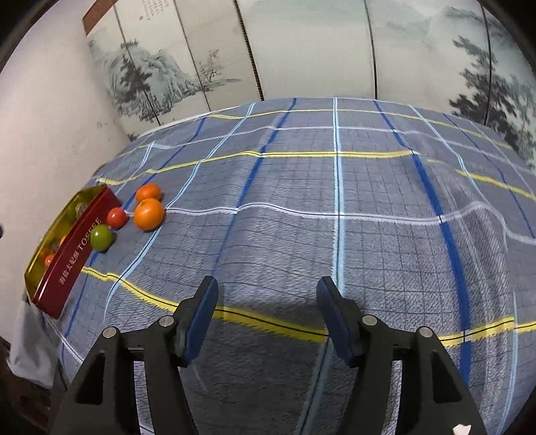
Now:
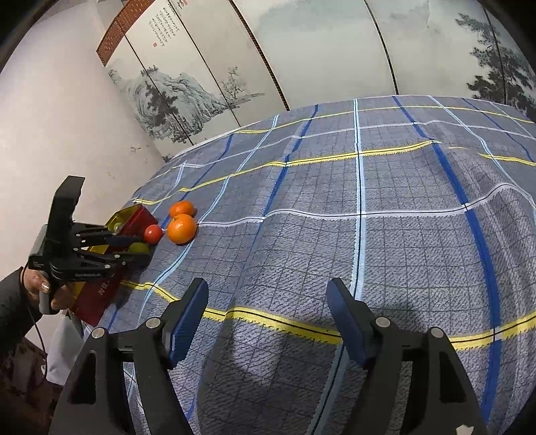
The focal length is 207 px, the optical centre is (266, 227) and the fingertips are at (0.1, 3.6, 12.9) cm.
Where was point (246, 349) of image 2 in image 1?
[229, 351]
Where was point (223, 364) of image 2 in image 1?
[207, 367]
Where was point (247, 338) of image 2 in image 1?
[230, 338]
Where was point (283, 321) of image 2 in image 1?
[266, 320]
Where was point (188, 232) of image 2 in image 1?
[155, 218]
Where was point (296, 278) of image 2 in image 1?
[277, 276]
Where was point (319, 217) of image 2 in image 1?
[297, 214]
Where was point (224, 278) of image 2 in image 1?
[195, 272]
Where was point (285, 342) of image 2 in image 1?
[269, 341]
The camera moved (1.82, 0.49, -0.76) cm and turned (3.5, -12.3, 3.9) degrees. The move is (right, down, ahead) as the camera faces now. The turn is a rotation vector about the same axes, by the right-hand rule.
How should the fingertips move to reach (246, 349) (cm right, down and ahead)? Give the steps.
In image 1: (229, 351)
Lens distortion: large, but it has little effect on this depth
Corrected for the turn = (229, 351) rotated by (-3.5, 12.3, -3.9) degrees = (282, 368)
Disparity in x = 282 - 246 = 36 px
Pixels from centre = 282 - 266 = 16 px
Depth = (focal length * move right - pixels from centre * move ahead) / disparity = (207 * 1.82 - 16 * (-0.76)) / 36 = (376.74 - (-12.16)) / 36 = 388.9 / 36 = 10.8 cm
Right of the camera: about -1.2 cm
Down from the camera: about 7.4 cm
From the fingertips = (right, down, depth) - fingertips = (-1.2, 7.4, 10.8) - (0.1, 3.6, 12.9) = (-1.3, 3.8, -2.1) cm
Between the fingers? no
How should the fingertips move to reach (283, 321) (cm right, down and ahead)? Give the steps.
In image 1: (266, 320)
Lens distortion: small
Corrected for the turn = (266, 320) rotated by (-3.5, 12.3, -3.9) degrees = (319, 337)
Disparity in x = 319 - 283 = 36 px
Pixels from centre = 319 - 266 = 53 px
Depth = (focal length * move right - pixels from centre * move ahead) / disparity = (207 * 1.82 - 53 * (-0.76)) / 36 = (376.74 - (-40.28)) / 36 = 417.02 / 36 = 11.6 cm
Right of the camera: about 1.0 cm
Down from the camera: about 5.7 cm
From the fingertips = (right, down, depth) - fingertips = (1.0, 5.7, 11.6) - (0.1, 3.6, 12.9) = (0.9, 2.1, -1.3) cm
Between the fingers? maybe
